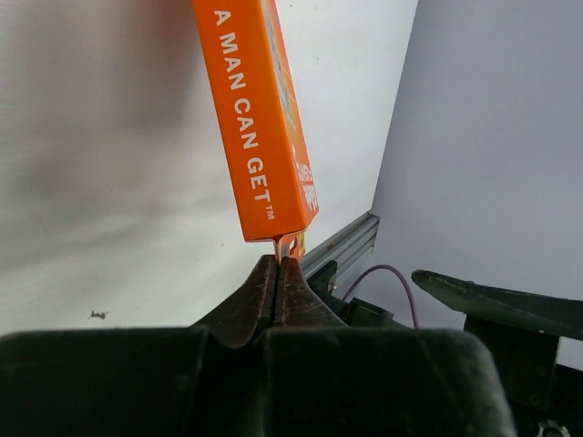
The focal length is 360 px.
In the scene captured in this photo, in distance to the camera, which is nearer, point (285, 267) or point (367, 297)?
point (285, 267)

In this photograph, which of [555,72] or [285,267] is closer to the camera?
[285,267]

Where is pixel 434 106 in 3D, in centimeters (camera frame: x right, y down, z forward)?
(24.0, -20.2, 60.8)

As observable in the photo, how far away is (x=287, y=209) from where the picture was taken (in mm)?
134

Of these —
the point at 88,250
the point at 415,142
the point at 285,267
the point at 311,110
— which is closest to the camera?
the point at 285,267

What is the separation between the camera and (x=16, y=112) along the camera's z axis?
155 mm

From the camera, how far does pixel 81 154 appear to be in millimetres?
185

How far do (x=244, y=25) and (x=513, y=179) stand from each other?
0.588m

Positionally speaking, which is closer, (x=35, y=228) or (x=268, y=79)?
(x=268, y=79)

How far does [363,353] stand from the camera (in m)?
0.033

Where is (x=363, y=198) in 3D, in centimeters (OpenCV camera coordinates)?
(11.9, -4.3, 61.5)

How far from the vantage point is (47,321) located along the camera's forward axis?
0.655 feet

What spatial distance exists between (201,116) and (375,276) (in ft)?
1.985

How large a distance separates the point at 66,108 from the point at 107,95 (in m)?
0.023

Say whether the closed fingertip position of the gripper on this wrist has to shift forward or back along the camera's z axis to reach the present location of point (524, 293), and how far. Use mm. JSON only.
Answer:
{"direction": "forward", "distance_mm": 28}

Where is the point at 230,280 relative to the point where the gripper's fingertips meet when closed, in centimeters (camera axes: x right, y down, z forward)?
(-5.6, 3.9, 19.8)

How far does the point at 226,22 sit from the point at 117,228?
145 millimetres

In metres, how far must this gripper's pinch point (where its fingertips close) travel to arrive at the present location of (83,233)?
0.125

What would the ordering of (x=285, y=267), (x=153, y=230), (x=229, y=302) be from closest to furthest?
1. (x=229, y=302)
2. (x=285, y=267)
3. (x=153, y=230)

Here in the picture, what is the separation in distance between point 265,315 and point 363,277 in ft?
2.274

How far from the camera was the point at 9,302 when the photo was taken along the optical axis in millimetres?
179

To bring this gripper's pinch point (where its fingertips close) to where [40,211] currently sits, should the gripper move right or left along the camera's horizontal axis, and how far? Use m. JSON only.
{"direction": "left", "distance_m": 0.122}

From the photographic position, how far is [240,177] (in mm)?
135

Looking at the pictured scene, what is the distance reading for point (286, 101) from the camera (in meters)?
0.144

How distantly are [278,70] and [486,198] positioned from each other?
57.9 centimetres

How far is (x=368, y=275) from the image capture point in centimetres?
78.0

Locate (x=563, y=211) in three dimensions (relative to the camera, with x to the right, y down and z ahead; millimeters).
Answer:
(424, -19, 555)
